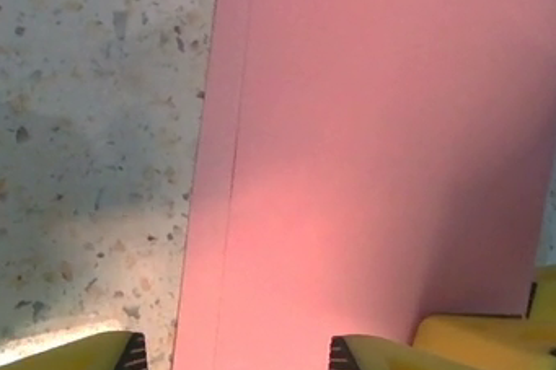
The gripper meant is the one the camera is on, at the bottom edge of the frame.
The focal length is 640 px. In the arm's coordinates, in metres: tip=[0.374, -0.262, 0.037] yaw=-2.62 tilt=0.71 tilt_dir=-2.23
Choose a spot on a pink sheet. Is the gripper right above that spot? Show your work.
Pink sheet: at (395, 33)
Spot straight below the gripper: (151, 297)
Error right in the picture ≈ 0.059 m
Error up in the picture ≈ 0.045 m
Picture right, in the arm's axes = (cos(yaw), sin(yaw)) = (cos(-2.62), sin(-2.62)) = (-0.867, -0.498)
Picture up, in the arm's axes = (-sin(yaw), cos(yaw)) = (0.498, -0.867)
Move = error right · picture right + error up · picture up = 0.059 · (-0.867, -0.498) + 0.045 · (0.498, -0.867) = (-0.029, -0.068) m
Target = tip + move = (0.374, -0.262) + (-0.029, -0.068) = (0.345, -0.330) m
Distance to move = √((-0.029)² + (-0.068)²) = 0.074 m
Lined up (within 0.02 m)? 0.074 ≥ 0.02, so no
